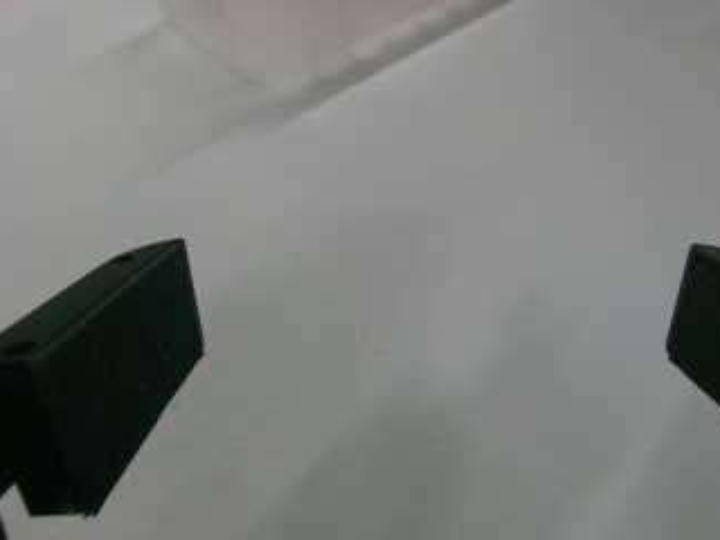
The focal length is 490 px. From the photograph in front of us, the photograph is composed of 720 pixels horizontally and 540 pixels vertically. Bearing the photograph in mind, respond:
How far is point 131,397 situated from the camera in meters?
0.08

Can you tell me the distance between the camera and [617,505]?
0.404ft

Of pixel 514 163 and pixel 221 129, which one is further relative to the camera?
pixel 221 129

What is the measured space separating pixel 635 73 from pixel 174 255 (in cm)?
24.5

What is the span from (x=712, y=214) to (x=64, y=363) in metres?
0.21

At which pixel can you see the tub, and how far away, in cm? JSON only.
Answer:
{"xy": [295, 43], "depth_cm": 24.6}

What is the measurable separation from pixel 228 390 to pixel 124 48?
24.1 centimetres

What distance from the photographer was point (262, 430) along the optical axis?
149mm

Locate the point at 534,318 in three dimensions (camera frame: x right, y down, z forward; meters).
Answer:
(0.059, 0.016, 0.160)

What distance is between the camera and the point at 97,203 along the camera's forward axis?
0.22m

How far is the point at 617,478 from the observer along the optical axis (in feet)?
0.42

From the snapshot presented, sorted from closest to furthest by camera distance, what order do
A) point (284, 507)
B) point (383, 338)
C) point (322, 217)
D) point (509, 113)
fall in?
point (284, 507) < point (383, 338) < point (322, 217) < point (509, 113)

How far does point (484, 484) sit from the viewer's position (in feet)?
0.43

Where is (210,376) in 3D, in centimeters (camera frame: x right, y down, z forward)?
(-4.8, 3.4, 16.2)

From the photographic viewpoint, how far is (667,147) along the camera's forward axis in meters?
0.20

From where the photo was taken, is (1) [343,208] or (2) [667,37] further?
(2) [667,37]

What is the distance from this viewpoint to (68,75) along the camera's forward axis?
0.29m

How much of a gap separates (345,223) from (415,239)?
2.9cm
